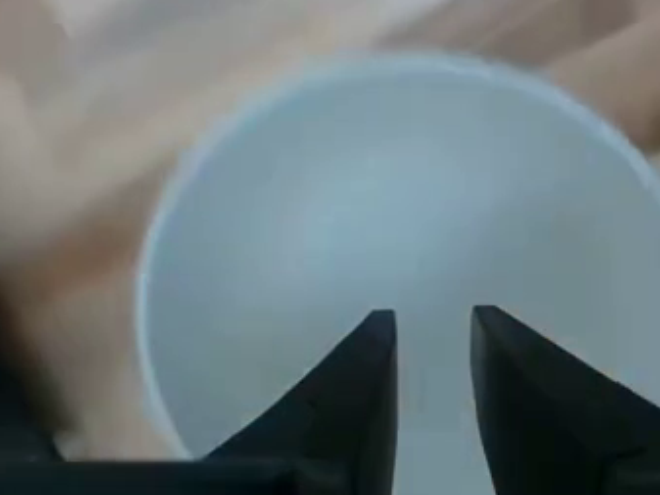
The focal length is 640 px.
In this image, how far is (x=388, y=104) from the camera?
167mm

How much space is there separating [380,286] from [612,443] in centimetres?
15.8

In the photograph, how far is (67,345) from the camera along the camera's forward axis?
0.278m

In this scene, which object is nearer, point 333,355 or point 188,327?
point 333,355

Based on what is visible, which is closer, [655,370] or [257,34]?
[655,370]

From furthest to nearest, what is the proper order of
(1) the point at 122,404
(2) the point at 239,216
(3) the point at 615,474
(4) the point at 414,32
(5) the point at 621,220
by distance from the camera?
(1) the point at 122,404
(4) the point at 414,32
(2) the point at 239,216
(5) the point at 621,220
(3) the point at 615,474

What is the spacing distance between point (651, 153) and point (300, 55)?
0.414ft

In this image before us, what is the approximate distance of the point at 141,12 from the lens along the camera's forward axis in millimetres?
233

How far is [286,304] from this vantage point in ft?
0.691

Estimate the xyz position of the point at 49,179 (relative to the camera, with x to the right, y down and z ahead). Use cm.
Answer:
(-11.1, -2.8, 26.0)

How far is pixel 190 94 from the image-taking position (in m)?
0.238

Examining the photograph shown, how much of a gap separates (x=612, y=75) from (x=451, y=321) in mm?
99

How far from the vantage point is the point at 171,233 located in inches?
7.06

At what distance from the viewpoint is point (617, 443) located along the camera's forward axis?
60 millimetres

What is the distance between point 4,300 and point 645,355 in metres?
0.250

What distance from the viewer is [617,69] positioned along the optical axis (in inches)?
7.97

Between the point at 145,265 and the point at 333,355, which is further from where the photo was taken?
the point at 145,265

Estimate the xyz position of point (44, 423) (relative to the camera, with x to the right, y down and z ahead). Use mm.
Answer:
(-124, 76, 286)

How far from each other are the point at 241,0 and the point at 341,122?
3.19 inches

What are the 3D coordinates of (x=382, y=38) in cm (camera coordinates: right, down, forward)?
(1.9, -7.3, 21.7)

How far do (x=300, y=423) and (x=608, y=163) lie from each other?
0.385 ft

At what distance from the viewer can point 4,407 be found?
27.2 centimetres

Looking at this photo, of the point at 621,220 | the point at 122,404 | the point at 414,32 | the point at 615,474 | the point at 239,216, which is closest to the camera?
the point at 615,474
